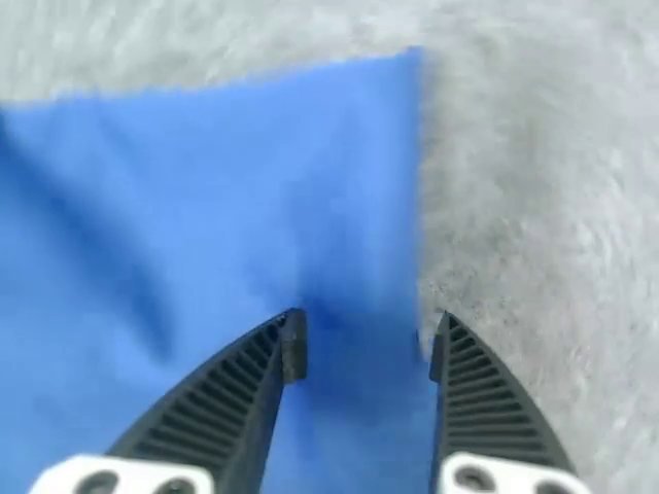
Query: I need the actual distance from the spot at 267,265 to the spot at 161,47, not the on-screen one. Reply in plain English.
Result: The vector from the spot at 267,265 to the spot at 161,47 has a length of 78 millimeters.
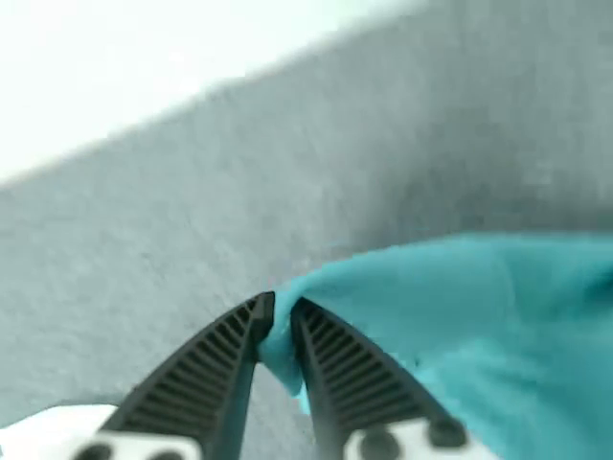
Query: I need the actual distance from the spot at 186,334 to the spot at 189,332, not the on-screen one. Reply in plain English.
Result: The vector from the spot at 186,334 to the spot at 189,332 has a length of 3 millimeters.
